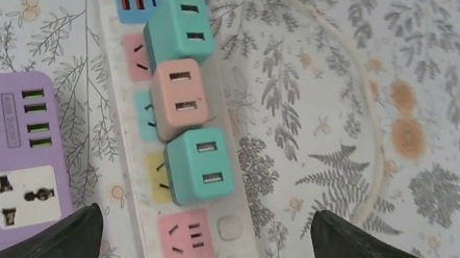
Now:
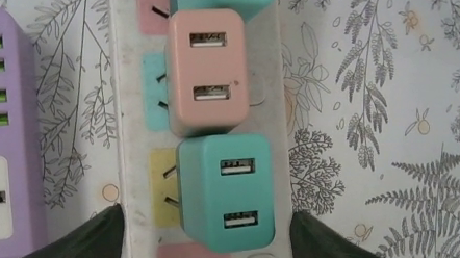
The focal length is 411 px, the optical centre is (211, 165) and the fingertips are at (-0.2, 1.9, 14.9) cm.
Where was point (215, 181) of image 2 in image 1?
[195, 156]
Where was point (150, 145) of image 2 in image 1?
[145, 151]
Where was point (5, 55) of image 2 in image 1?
[46, 101]
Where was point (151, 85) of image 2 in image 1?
[142, 112]
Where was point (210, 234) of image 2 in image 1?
[196, 188]
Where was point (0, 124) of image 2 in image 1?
[46, 145]
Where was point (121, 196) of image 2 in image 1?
[127, 190]
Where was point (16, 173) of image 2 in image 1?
[60, 175]
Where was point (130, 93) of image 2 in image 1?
[129, 118]
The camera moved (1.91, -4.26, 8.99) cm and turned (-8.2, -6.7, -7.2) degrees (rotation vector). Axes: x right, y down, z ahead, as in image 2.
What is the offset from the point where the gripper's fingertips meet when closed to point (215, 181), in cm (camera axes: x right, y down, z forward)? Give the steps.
Match in image 1: (195, 156)
Lens distortion: small
With the camera's turn undone = (195, 156) rotated by (8.2, 6.7, 7.2) degrees = (248, 98)
Parallax in y = 98 - 181 = -83 px
Pixels from centre = 98 - 165 = -67 px
Depth = (focal length * move down - pixels from centre * move ahead) / parallax = (411 * (-4.26) - (-67) * 8.99) / (-83) = (-1750.86 - (-602.33)) / (-83) = -1148.53 / (-83) = 13.8 cm
Right of the camera = (x - centre x) * depth / focal length = (215 - 211) * 13.8 / 411 = 0.1 cm
Down from the camera = (y - centre y) * depth / focal length = (181 - 165) * 13.8 / 411 = 0.5 cm
Offset = (right, down, depth) - fingertips = (0.1, 0.5, 13.8) - (-0.2, 1.9, 14.9) = (0.3, -1.4, -1.1) cm
Would closing now pinch that exact spot? maybe
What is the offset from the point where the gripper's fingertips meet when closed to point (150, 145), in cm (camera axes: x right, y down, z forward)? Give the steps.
Match in image 1: (145, 151)
Lens distortion: small
With the camera's turn undone = (145, 151) rotated by (8.2, 6.7, 7.2) degrees = (199, 87)
Parallax in y = 87 - 145 = -58 px
Pixels from centre = 87 - 165 = -78 px
Depth = (focal length * move down - pixels from centre * move ahead) / parallax = (411 * (-4.26) - (-78) * 8.99) / (-58) = (-1750.86 - (-701.22)) / (-58) = -1049.64 / (-58) = 18.1 cm
Right of the camera = (x - centre x) * depth / focal length = (150 - 211) * 18.1 / 411 = -2.7 cm
Down from the camera = (y - centre y) * depth / focal length = (145 - 165) * 18.1 / 411 = -0.9 cm
Offset = (right, down, depth) - fingertips = (-2.7, -0.9, 18.1) - (-0.2, 1.9, 14.9) = (-2.5, -2.8, 3.2) cm
Would closing now pinch that exact spot? no
